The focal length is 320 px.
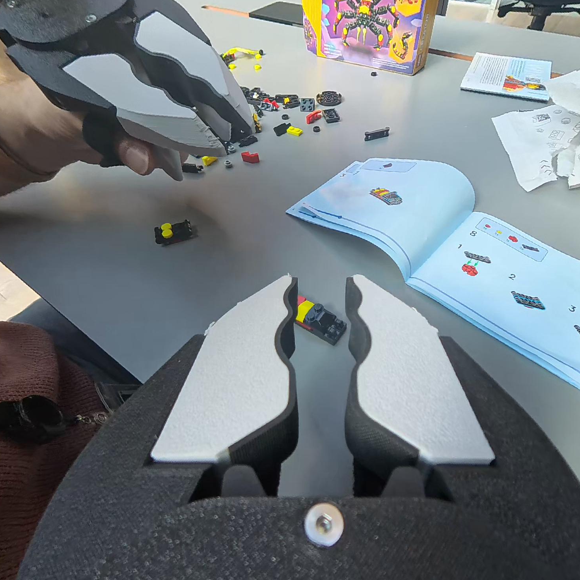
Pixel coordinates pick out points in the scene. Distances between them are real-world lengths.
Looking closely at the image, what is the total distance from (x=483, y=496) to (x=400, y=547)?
20 mm

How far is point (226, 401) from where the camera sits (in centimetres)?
7.4

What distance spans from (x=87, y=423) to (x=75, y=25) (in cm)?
26.7

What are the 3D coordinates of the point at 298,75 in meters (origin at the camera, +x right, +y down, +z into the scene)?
(0.015, -0.301, 0.465)

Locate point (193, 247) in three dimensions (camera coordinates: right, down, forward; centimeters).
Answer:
(-7.7, -3.4, 27.3)

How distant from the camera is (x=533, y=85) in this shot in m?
0.374

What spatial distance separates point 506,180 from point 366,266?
0.568 ft

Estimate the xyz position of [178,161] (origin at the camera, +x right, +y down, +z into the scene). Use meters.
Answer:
(-0.069, -0.080, 0.214)

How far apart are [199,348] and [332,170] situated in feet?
0.903

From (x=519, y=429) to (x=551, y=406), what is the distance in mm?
145

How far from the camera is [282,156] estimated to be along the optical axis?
1.126 ft

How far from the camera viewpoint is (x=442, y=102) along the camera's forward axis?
1.260 ft

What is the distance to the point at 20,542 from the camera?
0.199 m

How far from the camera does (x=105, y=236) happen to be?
292mm

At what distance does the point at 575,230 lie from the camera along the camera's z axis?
0.237 m

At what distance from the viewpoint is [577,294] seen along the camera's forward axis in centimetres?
20.1

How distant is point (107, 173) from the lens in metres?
0.353

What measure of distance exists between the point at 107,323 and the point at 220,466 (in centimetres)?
20.6
